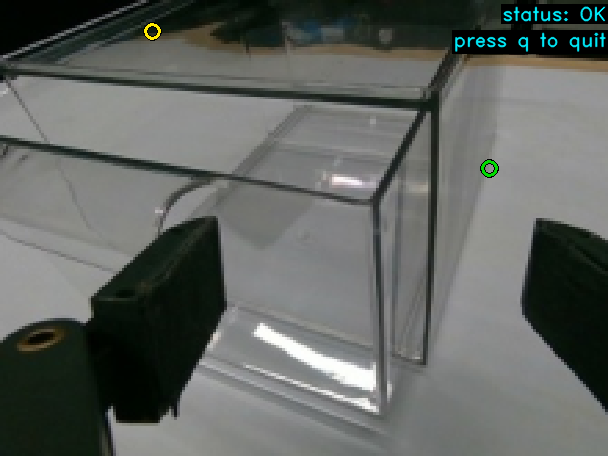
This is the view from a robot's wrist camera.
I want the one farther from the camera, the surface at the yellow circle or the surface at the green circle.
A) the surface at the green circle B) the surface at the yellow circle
A
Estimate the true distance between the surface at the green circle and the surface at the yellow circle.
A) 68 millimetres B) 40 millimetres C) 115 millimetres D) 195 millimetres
D
